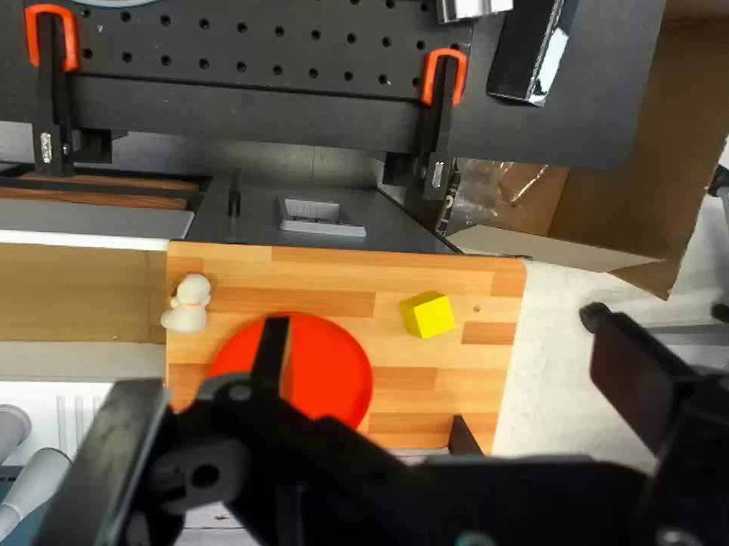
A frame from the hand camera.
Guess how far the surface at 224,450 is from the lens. 10.9 cm.
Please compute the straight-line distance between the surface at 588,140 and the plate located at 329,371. 34.6 cm.
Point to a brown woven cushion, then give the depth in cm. Not in this picture.
